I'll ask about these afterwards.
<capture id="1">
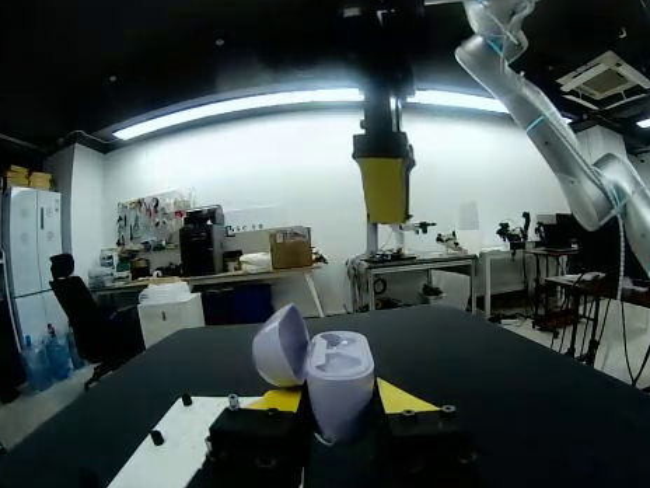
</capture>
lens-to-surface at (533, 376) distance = 263 mm
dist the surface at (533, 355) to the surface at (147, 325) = 2304 mm
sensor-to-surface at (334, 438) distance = 93 mm
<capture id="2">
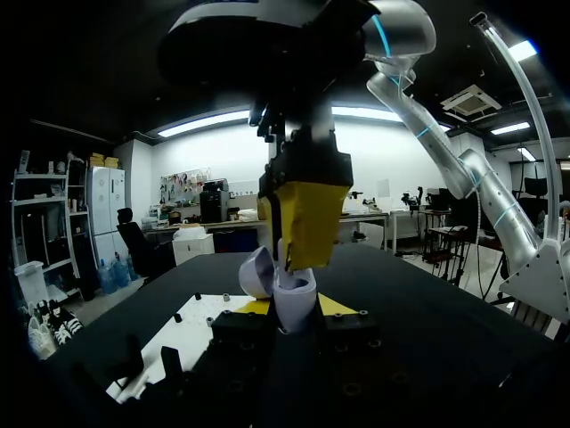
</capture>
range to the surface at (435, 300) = 236 mm
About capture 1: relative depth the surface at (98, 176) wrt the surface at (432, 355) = 2687 mm
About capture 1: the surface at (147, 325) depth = 1879 mm
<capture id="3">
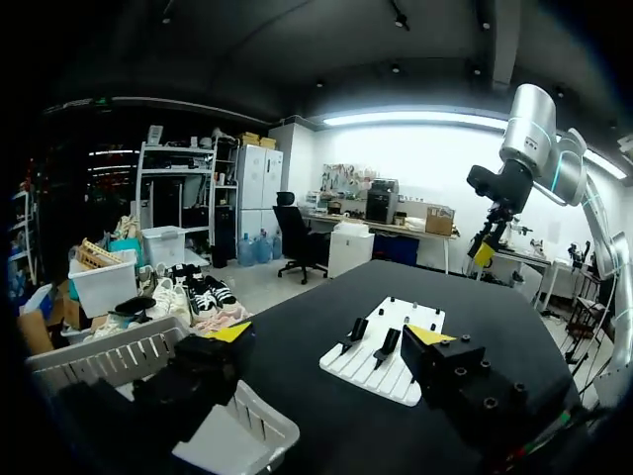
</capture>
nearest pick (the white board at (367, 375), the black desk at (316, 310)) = the white board
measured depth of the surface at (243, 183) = 3012 mm
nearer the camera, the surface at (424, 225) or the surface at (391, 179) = the surface at (424, 225)
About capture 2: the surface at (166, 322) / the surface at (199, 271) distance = 267 mm
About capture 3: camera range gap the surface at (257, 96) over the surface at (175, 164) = 666 mm
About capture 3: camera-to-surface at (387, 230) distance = 2774 mm
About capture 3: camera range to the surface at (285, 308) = 449 mm
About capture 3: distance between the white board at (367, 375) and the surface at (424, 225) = 2595 mm
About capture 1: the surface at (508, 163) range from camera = 3155 mm
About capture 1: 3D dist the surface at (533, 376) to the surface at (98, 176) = 4502 mm
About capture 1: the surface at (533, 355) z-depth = 316 mm
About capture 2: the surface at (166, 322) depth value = 220 mm
